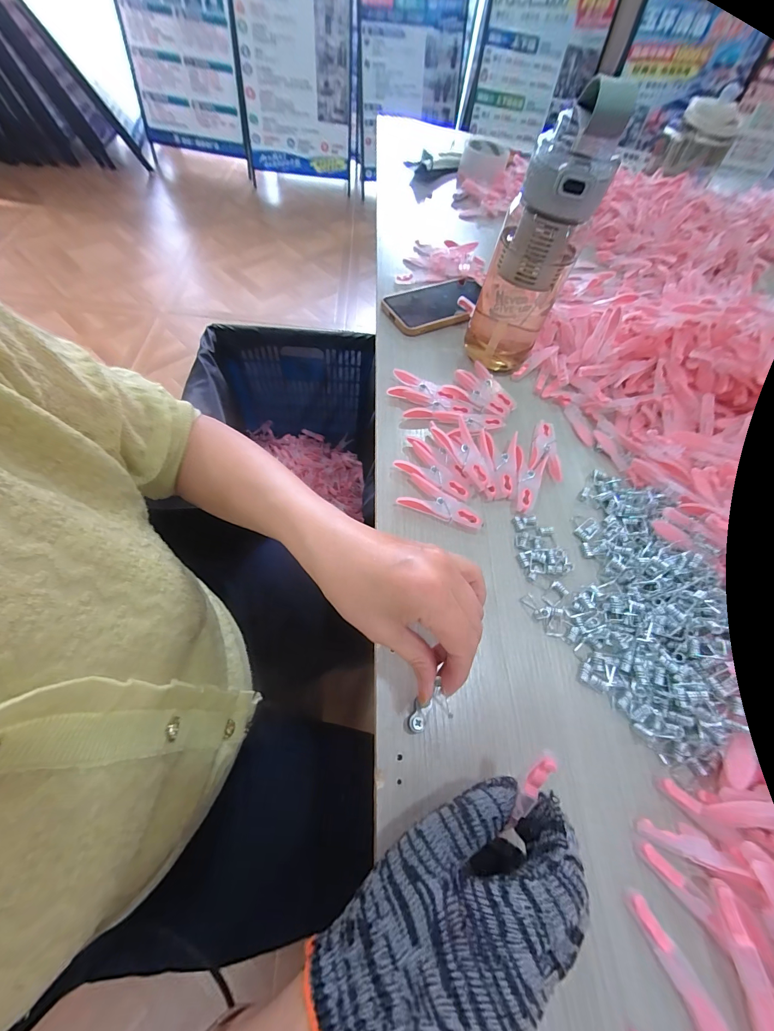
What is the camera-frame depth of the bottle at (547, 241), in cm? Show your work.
Opposite edges: (614, 76), (489, 370)
True size parallel to the image plane ≈ 31.4 cm
Apparent size = √((614 − 489)² + (370 − 76)²) = 319 px
Focal length ≈ 360 px
Distance = focal length × true size ÷ apparent size = 360 × 31.4 ÷ 319 = 35.4 cm
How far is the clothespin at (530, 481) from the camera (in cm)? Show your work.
Opposite edges: (541, 457), (523, 515)
True size parallel to the image plane ≈ 6.1 cm
Apparent size = √((541 − 523)² + (515 − 457)²) = 61 px
Distance = focal length × true size ÷ apparent size = 360 × 6.1 ÷ 61 = 36.0 cm
